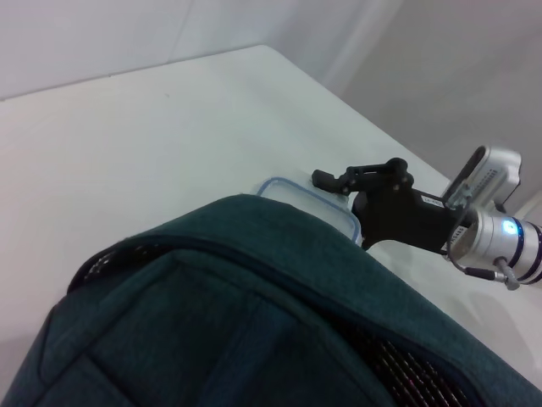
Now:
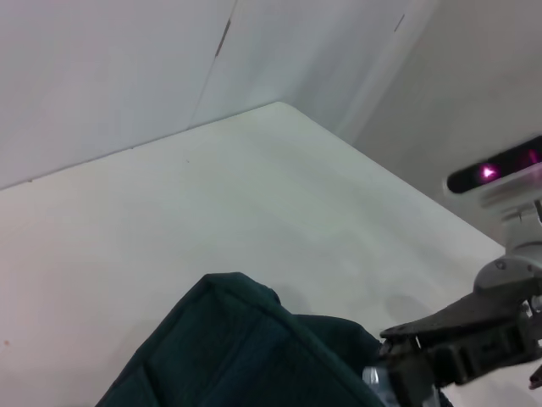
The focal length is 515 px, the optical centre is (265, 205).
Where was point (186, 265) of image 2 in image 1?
[162, 195]
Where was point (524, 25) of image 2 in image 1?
out of view
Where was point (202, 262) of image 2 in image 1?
[179, 193]
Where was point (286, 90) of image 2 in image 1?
[270, 33]
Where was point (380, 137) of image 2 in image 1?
[363, 94]
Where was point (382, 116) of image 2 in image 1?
[366, 73]
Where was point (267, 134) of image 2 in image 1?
[248, 75]
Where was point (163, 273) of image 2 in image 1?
[139, 200]
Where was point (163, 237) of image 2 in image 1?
[139, 167]
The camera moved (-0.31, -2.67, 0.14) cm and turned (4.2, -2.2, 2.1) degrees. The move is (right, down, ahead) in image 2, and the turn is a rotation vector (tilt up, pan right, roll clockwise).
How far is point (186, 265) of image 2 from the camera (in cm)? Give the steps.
In image 1: (162, 195)
Lens distortion: small
Without the rotation = (162, 195) rotated by (-4.2, 2.2, -2.1) degrees = (183, 236)
Disparity in y = 236 - 265 = -29 px
Pixels from centre = 236 - 205 = 31 px
Depth = (focal length * move down - pixels from centre * move ahead) / disparity = (515 * (-2.67) - 31 * 0.14) / (-29) = (-1375.05 - 4.34) / (-29) = -1379.39 / (-29) = 47.6 cm
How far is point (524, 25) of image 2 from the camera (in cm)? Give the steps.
In image 1: out of view, so can't triangulate
Estimated depth ~ 143.7 cm
